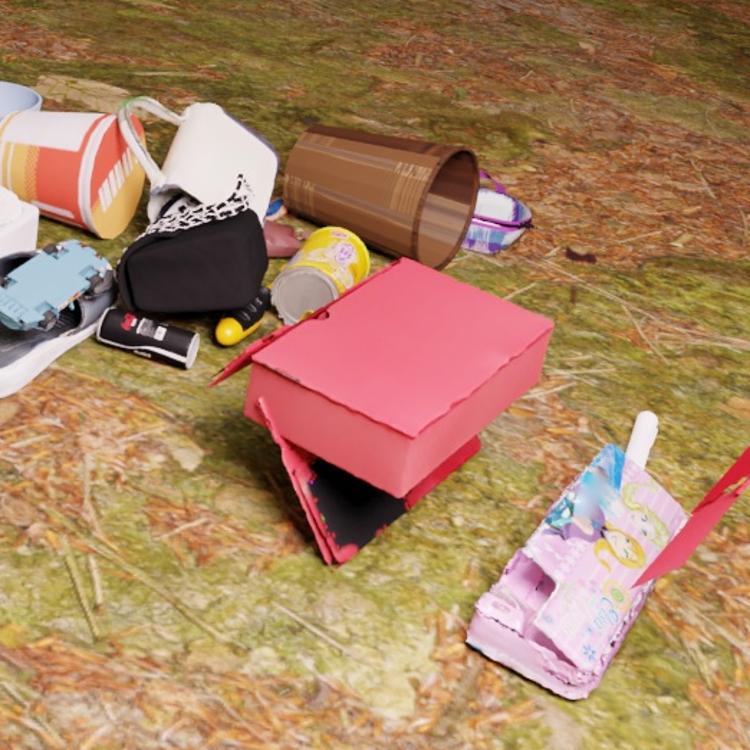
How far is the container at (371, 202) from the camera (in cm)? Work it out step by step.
Edges: (288, 156), (473, 214)
Actual span: about 20.1 cm
Span in the image = sqrt((473 - 288)^2 + (214 - 156)^2) = 194 px
Focal length: about 1320 px
Distance from the camera = focal length * actual span / span in the image = 1320 * 20.1 / 194 = 136.8 cm
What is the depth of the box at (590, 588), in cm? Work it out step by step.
Edges: (642, 469), (519, 673)
Actual span: about 16.1 cm
Span in the image = sqrt((642 - 519)^2 + (673 - 469)^2) = 238 px
Distance from the camera = focal length * actual span / span in the image = 1320 * 16.1 / 238 = 89.3 cm
